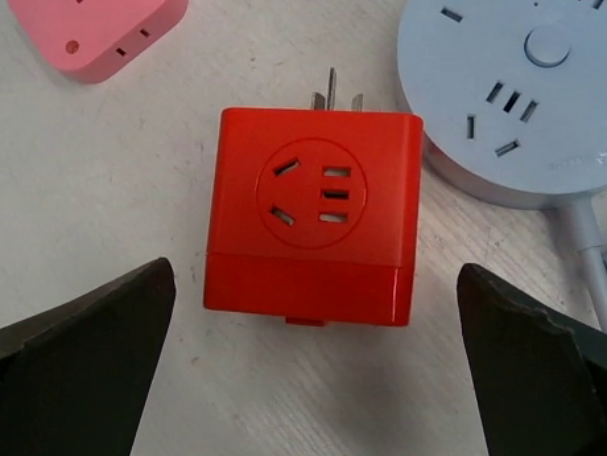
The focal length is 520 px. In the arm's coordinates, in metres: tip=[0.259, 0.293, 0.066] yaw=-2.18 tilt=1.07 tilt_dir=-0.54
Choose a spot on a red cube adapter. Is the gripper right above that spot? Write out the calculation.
Red cube adapter: pixel (316, 214)
Going straight down, the gripper lands at: (313, 275)
Error right in the image ≈ 0.003 m
Error up in the image ≈ 0.015 m
Image right, in the arm's axes = (cos(yaw), sin(yaw)) = (cos(-2.18), sin(-2.18)) = (-0.572, -0.820)
Image up, in the arm's axes = (-sin(yaw), cos(yaw)) = (0.820, -0.572)
Move = error right × image right + error up × image up = 0.003 × (-0.572, -0.820) + 0.015 × (0.820, -0.572) = (0.011, -0.011) m
Target = tip + move = (0.259, 0.293) + (0.011, -0.011) = (0.270, 0.282) m
Length of the move = √(0.011² + (-0.011)²) = 0.016 m
Lined up (within 0.02 m)? 0.016 < 0.02, so yes
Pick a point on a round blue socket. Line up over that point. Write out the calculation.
Round blue socket: pixel (554, 53)
Going straight down, the gripper lands at: (313, 275)
Error right in the image ≈ 0.076 m
Error up in the image ≈ 0.073 m
Image right, in the arm's axes = (cos(yaw), sin(yaw)) = (cos(-2.18), sin(-2.18)) = (-0.572, -0.820)
Image up, in the arm's axes = (-sin(yaw), cos(yaw)) = (0.820, -0.572)
Move = error right × image right + error up × image up = 0.076 × (-0.572, -0.820) + 0.073 × (0.820, -0.572) = (0.016, -0.104) m
Target = tip + move = (0.259, 0.293) + (0.016, -0.104) = (0.275, 0.189) m
Length of the move = √(0.016² + (-0.104)²) = 0.105 m
Lined up before moving (within 0.02 m)? 0.105 ≥ 0.02, so no
